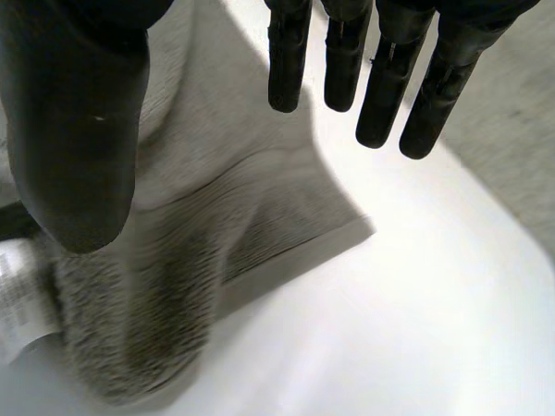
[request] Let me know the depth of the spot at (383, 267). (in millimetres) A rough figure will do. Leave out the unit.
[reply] 391
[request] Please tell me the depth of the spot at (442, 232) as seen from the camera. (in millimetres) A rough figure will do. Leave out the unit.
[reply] 474
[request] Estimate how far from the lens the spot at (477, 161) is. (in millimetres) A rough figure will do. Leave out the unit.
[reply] 603
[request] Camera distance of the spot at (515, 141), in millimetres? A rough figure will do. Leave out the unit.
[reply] 563
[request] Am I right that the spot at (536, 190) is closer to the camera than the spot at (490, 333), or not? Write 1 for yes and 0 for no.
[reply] 0
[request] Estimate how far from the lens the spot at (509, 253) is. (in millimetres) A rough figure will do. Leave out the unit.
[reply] 531
